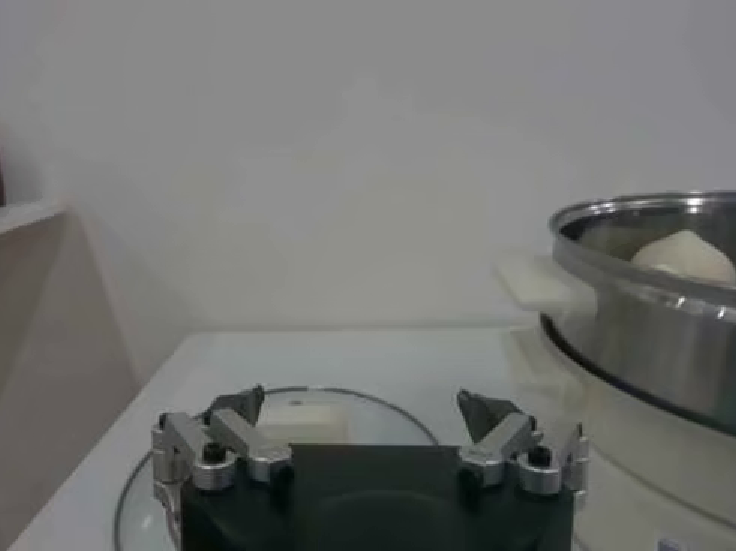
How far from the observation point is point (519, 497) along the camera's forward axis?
141 mm

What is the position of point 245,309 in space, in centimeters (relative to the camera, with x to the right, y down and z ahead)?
(-18.3, 5.0, 72.6)

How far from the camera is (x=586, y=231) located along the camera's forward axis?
1.352 feet

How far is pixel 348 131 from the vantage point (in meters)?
0.645

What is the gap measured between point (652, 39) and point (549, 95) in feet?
0.430

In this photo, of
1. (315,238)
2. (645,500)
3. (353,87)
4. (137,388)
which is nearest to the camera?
(645,500)

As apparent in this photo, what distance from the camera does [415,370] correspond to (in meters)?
0.604

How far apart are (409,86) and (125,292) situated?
50.5cm

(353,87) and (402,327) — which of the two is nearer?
(353,87)

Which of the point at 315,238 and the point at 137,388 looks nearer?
the point at 315,238

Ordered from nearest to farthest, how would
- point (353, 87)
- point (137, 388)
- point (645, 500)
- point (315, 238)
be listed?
point (645, 500) < point (353, 87) < point (315, 238) < point (137, 388)

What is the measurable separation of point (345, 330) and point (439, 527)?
597 millimetres

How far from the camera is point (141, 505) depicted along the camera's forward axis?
409mm

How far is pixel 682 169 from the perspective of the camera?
65.2 cm

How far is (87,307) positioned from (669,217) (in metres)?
0.757

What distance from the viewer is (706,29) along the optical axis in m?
0.603

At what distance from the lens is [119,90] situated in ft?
2.085

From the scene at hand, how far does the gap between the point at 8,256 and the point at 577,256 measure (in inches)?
30.83

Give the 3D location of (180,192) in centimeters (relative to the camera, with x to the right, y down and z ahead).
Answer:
(-26.2, -11.6, 67.5)

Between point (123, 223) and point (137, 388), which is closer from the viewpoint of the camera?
point (123, 223)

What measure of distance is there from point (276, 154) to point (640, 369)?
1.689 feet

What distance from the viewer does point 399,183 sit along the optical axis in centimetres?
66.5

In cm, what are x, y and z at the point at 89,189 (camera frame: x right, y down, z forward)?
(-39.5, -12.2, 67.7)
